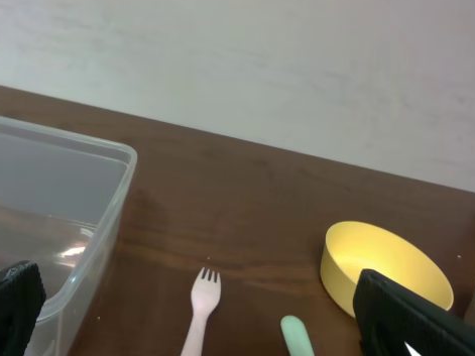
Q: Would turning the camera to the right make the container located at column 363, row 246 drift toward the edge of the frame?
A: no
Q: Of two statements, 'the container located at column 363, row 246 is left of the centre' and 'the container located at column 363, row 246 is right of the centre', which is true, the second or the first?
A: the second
